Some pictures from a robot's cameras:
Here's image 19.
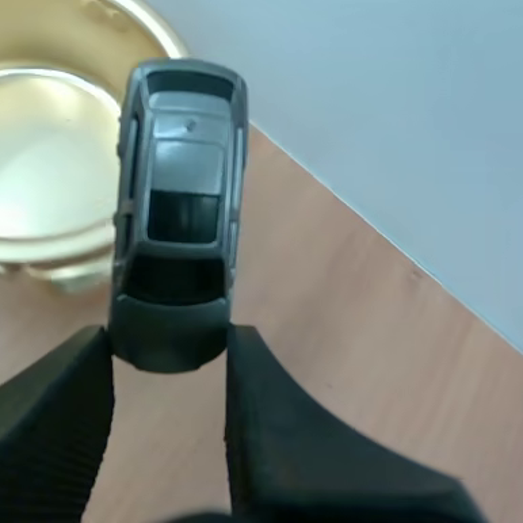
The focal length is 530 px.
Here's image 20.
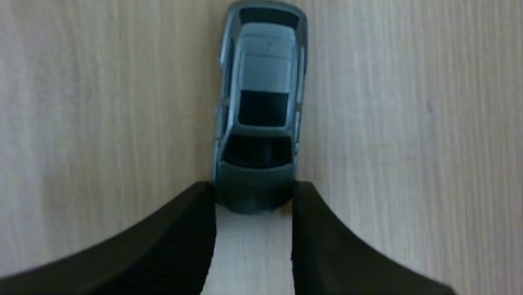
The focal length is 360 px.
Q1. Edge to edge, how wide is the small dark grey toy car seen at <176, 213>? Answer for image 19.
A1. For the small dark grey toy car seen at <176, 213>, the width is 0.025 m.

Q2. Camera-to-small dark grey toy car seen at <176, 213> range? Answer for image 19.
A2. The small dark grey toy car seen at <176, 213> has a depth from the camera of 0.106 m.

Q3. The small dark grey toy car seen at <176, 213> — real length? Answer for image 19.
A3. Measured along its longest side, the small dark grey toy car seen at <176, 213> is about 0.066 m.

